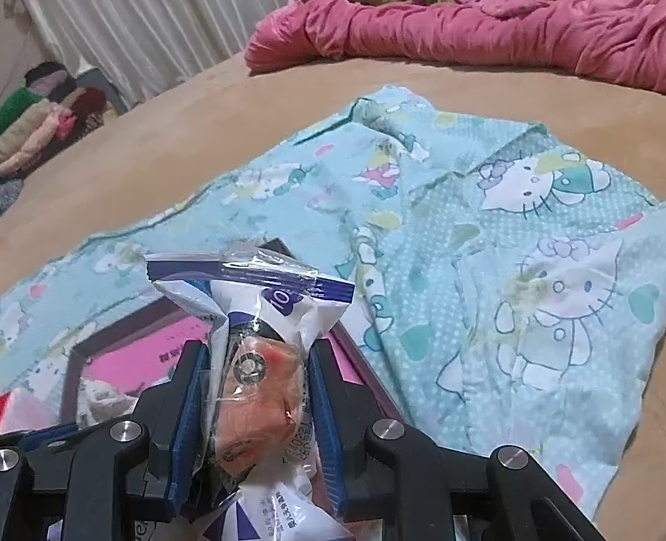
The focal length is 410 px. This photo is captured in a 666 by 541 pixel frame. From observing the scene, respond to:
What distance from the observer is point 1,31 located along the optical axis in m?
1.713

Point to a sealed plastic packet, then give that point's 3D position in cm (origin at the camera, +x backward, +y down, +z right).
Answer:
[252, 329], at (-11.1, 1.6, -2.2)

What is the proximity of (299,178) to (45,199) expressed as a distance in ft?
2.945

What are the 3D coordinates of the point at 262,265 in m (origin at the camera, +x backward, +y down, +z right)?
(-0.129, -0.001, -0.022)

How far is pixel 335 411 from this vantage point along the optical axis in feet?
0.297

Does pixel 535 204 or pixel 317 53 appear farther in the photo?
pixel 317 53

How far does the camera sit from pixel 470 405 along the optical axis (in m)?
0.217

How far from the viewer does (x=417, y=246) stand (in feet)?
1.065

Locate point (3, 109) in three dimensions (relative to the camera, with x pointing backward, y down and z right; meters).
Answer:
(-1.373, -0.757, -1.524)

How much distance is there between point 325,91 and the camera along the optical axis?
729mm

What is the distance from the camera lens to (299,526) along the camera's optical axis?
0.296ft

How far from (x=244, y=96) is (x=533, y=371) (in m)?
0.915

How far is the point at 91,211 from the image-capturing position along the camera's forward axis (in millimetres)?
700

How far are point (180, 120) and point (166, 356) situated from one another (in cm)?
86.2

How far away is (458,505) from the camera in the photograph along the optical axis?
70mm

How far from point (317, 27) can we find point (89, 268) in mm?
731

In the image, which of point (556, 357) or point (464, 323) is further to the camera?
point (464, 323)

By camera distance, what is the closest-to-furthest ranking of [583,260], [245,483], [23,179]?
[245,483] → [583,260] → [23,179]
